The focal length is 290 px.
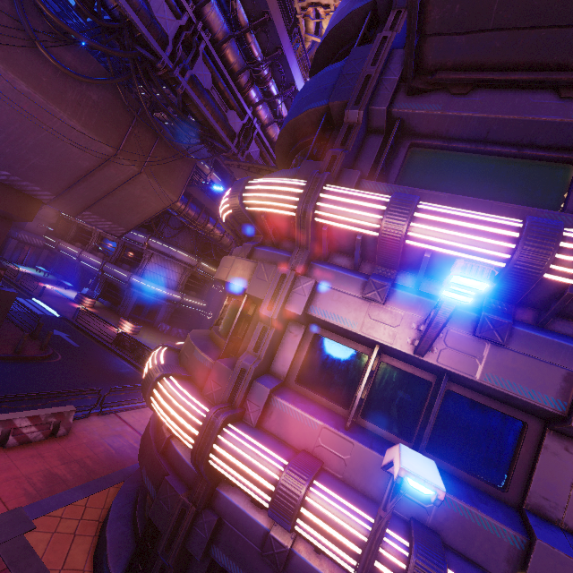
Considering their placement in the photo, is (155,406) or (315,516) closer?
(315,516)

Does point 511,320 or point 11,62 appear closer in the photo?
point 511,320

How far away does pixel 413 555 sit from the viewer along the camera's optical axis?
3.54m

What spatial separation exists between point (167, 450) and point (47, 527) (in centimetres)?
385

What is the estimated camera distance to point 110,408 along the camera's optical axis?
12.9 m

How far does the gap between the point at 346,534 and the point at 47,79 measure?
1643 centimetres

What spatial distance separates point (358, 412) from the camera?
17.5 ft

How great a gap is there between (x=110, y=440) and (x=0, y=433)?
3358 millimetres

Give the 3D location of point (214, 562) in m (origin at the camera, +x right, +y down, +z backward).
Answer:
(-1.41, 5.42, -5.62)

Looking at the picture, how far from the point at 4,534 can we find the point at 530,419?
1075 centimetres

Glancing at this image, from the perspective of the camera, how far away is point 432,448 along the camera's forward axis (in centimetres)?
500

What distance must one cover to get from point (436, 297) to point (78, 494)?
10585mm

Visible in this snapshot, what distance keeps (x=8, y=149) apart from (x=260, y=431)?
1550 cm

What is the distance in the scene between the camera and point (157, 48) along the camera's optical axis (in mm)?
10555

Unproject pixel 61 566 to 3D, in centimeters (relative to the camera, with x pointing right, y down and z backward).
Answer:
(-487, 605, -620)

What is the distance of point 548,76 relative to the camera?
16.1 feet

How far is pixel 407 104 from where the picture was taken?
237 inches

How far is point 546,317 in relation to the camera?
13.9 ft

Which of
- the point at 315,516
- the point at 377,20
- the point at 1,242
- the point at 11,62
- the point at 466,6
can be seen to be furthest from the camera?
the point at 1,242

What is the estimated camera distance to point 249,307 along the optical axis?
6797 millimetres

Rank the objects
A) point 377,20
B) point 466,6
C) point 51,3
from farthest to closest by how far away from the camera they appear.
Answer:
point 51,3 > point 377,20 > point 466,6

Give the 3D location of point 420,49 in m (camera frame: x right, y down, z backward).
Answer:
(2.59, -4.58, -5.54)

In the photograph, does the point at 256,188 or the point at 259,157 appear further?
the point at 259,157
